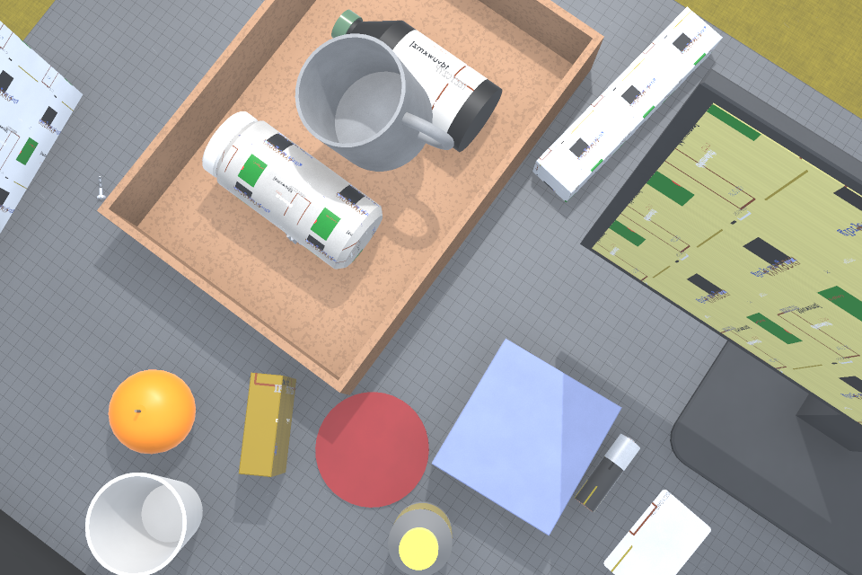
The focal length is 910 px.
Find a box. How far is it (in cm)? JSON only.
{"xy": [526, 436], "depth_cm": 75.2}
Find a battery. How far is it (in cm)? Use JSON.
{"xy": [607, 473], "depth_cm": 78.3}
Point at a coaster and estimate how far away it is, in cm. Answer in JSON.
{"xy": [372, 449], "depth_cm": 80.7}
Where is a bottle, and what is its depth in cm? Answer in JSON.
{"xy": [420, 539], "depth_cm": 68.8}
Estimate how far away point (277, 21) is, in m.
0.825
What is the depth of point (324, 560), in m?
0.798
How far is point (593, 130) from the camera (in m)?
0.811
